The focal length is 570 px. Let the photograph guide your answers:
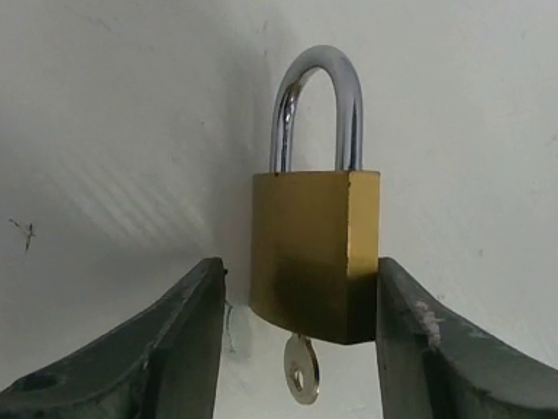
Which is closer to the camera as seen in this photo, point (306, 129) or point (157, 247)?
point (157, 247)

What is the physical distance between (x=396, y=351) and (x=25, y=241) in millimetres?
87

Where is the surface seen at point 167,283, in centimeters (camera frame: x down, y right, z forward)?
(1.9, -2.9, 15.0)

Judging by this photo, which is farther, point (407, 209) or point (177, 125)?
point (407, 209)

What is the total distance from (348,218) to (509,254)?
12.0cm

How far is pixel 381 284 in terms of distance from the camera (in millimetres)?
124

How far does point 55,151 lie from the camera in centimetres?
13.6

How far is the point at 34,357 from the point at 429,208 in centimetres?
13.0

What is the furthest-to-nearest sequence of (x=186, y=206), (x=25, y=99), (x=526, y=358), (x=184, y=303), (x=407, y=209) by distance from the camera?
(x=407, y=209), (x=186, y=206), (x=25, y=99), (x=184, y=303), (x=526, y=358)

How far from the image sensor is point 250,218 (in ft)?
0.529

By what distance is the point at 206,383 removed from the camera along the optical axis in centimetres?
12.0

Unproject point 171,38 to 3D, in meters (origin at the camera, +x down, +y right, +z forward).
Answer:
(-0.045, -0.028, 0.148)

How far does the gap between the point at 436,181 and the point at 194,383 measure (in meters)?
0.122

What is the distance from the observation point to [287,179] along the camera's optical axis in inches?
5.52

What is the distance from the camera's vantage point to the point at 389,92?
0.185 meters

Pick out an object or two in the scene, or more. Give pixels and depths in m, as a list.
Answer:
- key (300,370): 0.149 m
- white table (51,65): 0.134 m
- small brass padlock (315,254): 0.133 m

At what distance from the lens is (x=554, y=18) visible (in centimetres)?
22.7

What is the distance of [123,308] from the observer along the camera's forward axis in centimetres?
14.5
